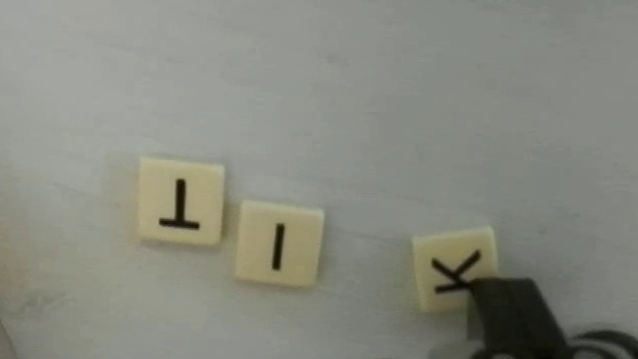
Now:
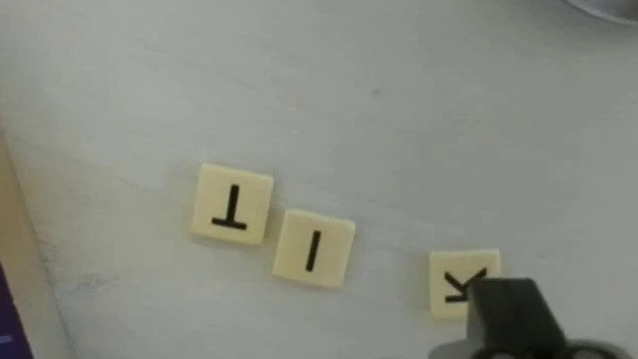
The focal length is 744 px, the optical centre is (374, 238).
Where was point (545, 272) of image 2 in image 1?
[549, 249]
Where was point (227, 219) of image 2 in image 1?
[177, 219]
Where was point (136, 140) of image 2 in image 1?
[64, 137]
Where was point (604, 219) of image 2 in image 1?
[613, 183]
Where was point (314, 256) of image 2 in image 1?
[280, 252]
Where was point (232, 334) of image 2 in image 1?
[199, 346]
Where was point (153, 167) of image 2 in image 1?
[87, 166]
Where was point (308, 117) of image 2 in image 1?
[256, 93]
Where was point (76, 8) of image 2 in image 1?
out of view
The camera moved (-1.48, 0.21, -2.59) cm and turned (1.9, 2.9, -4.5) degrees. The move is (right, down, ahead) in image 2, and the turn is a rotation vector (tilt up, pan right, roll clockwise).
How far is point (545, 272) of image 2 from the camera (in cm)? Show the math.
Same point in image 1: (549, 249)
Lens distortion: small
Without the rotation = (549, 249) rotated by (-1.9, -2.9, 4.5) degrees = (508, 286)
Parallax in x = 508 - 545 = -37 px
Pixels from centre = 508 - 374 = 134 px
Depth = (focal length × move right - pixels from centre × move ahead) / parallax = (744 × (-1.48) - 134 × (-2.59)) / (-37) = (-1101.12 - (-347.06)) / (-37) = -754.06 / (-37) = 20.4 cm
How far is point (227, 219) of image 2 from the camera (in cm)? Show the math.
Same point in image 1: (177, 219)
Lens distortion: small
Without the rotation = (177, 219) rotated by (-1.9, -2.9, 4.5) degrees = (137, 226)
Parallax in x = 137 - 227 = -90 px
Pixels from centre = 137 - 374 = -237 px
Depth = (focal length × move right - pixels from centre × move ahead) / parallax = (744 × (-1.48) - (-237) × (-2.59)) / (-90) = (-1101.12 - 613.83) / (-90) = -1714.95 / (-90) = 19.1 cm
